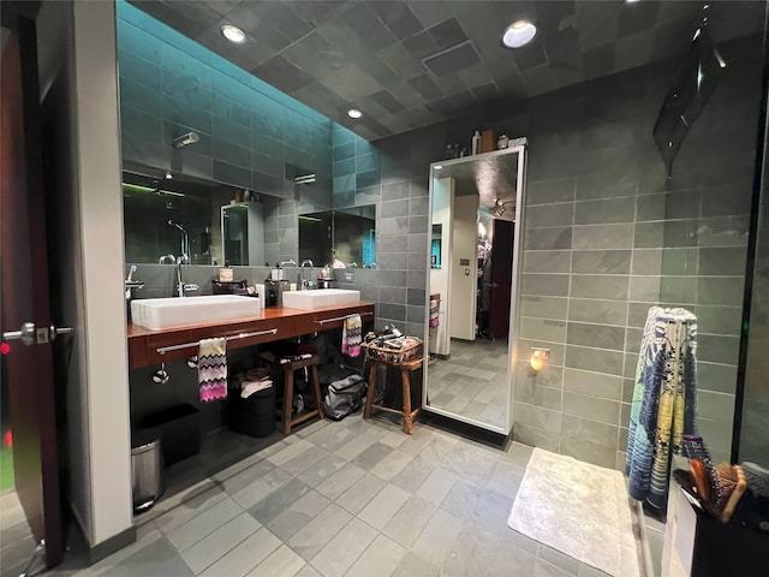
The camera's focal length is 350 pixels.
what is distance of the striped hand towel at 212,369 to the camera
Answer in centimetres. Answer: 152.3 cm
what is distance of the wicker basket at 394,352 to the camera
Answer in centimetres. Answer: 201.6 cm
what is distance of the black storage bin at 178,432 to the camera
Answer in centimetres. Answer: 170.3 cm
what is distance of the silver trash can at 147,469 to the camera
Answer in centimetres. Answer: 144.4 cm
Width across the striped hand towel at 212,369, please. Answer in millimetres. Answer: 125 mm
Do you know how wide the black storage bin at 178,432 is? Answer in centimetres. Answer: 27.1 cm
